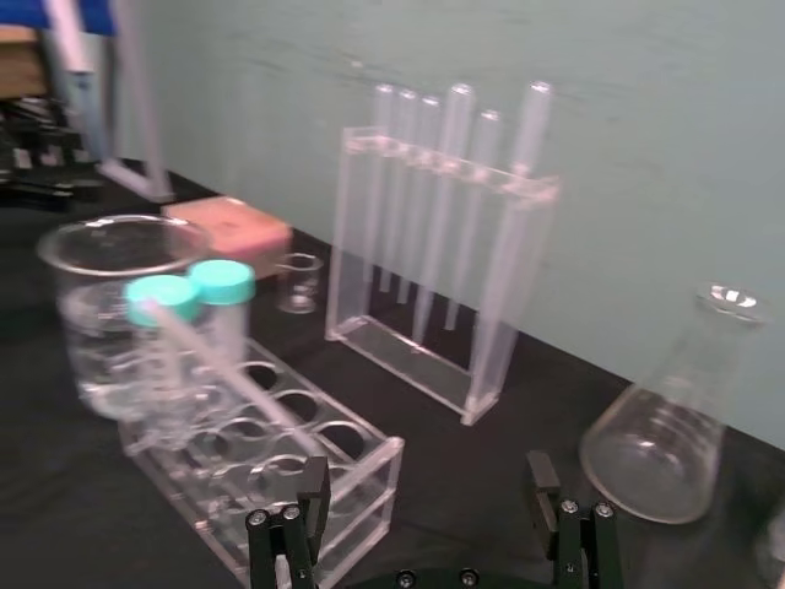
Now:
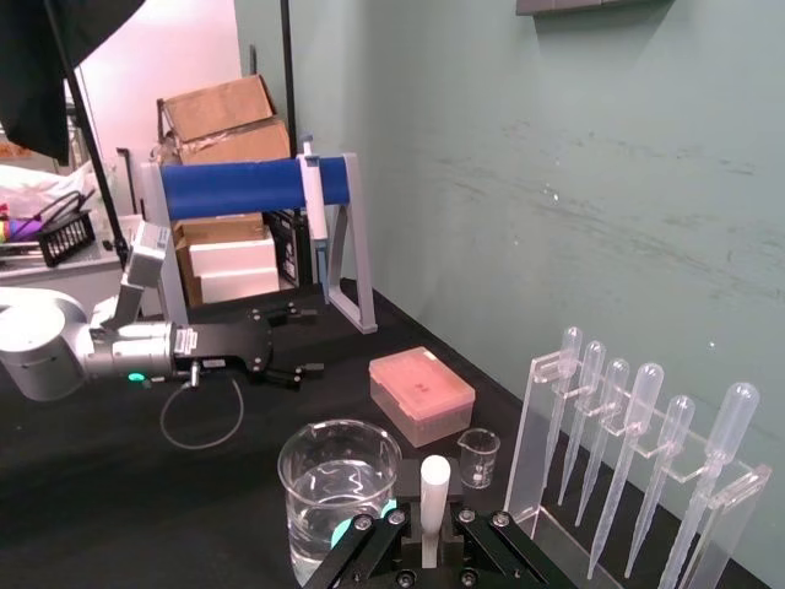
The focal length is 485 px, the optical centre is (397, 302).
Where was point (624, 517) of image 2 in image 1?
[441, 319]
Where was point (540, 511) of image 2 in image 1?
[364, 319]
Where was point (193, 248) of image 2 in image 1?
out of view
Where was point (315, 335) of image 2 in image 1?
[92, 205]
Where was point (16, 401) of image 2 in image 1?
out of view
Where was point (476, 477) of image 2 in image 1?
[297, 300]
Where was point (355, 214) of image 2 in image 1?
[129, 49]
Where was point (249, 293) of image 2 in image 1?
out of view
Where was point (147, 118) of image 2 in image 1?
out of view
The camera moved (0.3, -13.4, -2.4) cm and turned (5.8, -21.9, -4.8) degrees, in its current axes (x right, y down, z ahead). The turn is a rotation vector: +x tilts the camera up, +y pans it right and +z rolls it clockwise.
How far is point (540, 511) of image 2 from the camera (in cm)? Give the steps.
Same point in image 1: (364, 319)
Lens distortion: small
Without the rotation = (364, 319) rotated by (-5.8, 21.9, 4.8) degrees = (552, 376)
Disparity in y = 376 - 511 = -135 px
Pixels from centre = 376 - 302 = 74 px
Depth = (focal length * move down - pixels from centre * move ahead) / disparity = (485 * (-13.4) - 74 * (-2.4)) / (-135) = (-6499 - (-177.6)) / (-135) = -6321.4 / (-135) = 46.8 cm
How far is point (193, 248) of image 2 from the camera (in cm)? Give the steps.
Same point in image 1: out of view, so can't triangulate
Depth by eye ≈ 176.4 cm
